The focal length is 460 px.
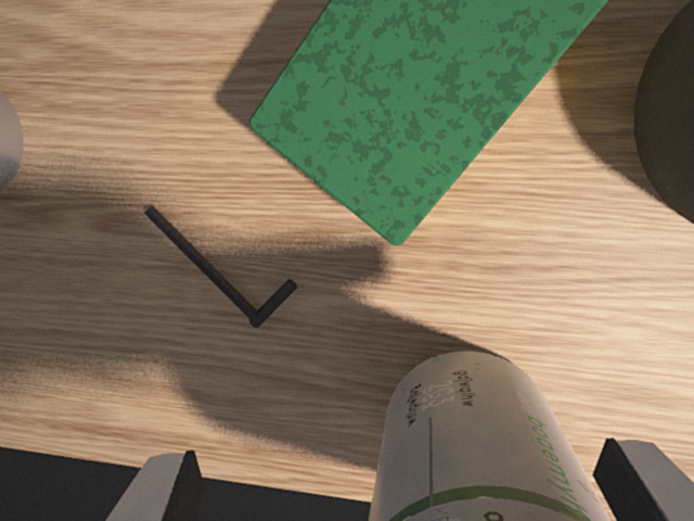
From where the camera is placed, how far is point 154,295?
0.21 meters

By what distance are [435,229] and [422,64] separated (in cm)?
6.4

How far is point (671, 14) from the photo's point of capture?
0.502ft

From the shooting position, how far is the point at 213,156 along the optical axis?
18.9 centimetres

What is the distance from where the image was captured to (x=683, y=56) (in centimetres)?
13.1

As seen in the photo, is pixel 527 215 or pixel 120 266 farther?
pixel 120 266

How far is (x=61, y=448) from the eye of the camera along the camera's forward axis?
23.0 cm

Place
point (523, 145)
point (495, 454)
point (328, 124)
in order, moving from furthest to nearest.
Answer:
point (523, 145) > point (328, 124) > point (495, 454)

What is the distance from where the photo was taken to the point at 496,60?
0.436 feet

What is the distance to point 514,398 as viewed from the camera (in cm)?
14.6

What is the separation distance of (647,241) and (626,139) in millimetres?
38

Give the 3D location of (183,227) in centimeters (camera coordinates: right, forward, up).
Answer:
(-7.0, 19.7, 1.4)

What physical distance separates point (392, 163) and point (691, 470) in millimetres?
169

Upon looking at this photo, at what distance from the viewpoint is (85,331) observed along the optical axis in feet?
0.71

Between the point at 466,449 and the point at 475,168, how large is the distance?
0.332ft

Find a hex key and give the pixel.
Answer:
(218, 278)

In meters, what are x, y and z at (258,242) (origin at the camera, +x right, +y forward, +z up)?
(-0.037, 0.192, 0.008)

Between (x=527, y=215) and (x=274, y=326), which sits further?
(x=274, y=326)

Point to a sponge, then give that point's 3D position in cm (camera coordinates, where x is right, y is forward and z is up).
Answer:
[409, 96], at (1.9, 13.9, 5.0)
